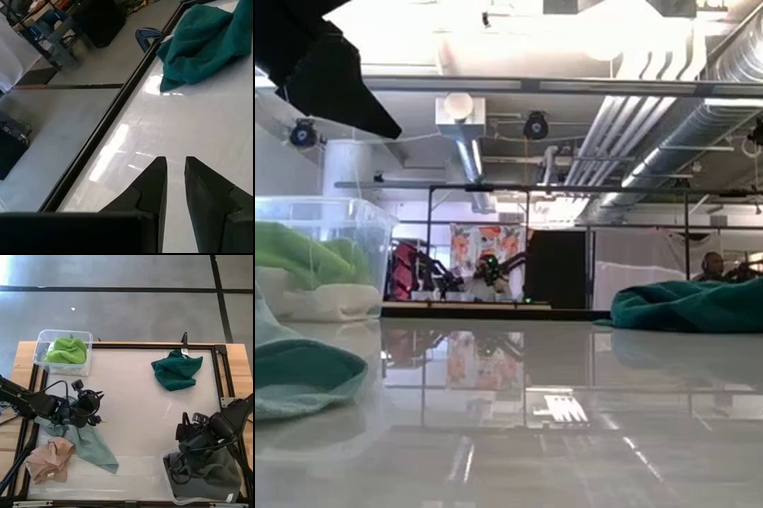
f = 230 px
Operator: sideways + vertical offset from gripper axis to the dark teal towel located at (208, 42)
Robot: right 9.3cm, up 6.2cm
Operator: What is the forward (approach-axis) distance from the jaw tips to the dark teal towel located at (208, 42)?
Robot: about 39.7cm
